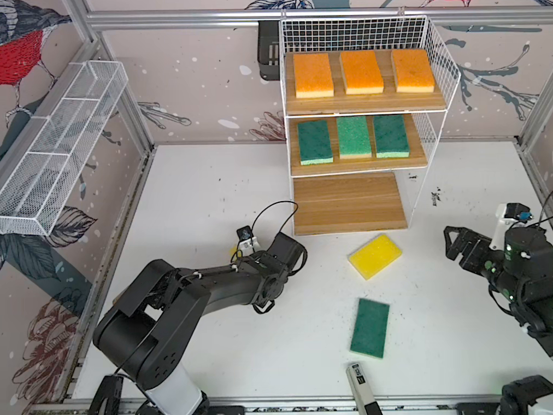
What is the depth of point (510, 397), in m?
0.67
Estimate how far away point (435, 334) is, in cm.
86.4
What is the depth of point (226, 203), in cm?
110.0
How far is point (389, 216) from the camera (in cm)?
106.5
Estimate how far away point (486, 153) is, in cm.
119.5
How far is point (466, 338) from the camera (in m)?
0.86
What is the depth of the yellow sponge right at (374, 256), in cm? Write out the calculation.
Actual span ≈ 12.1 cm
Opposite edges: (358, 272), (391, 239)
Span in the image = √((391 − 358)² + (272 − 239)²) = 47 px
Focal length ≈ 400 px
Distance = focal length × actual span ÷ span in the image = 400 × 12.1 ÷ 47 = 103.0 cm
